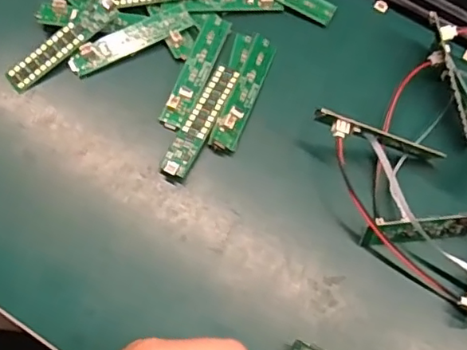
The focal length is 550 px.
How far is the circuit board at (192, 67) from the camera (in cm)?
36.1
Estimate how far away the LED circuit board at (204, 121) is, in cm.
35.0
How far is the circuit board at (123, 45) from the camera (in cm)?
36.7
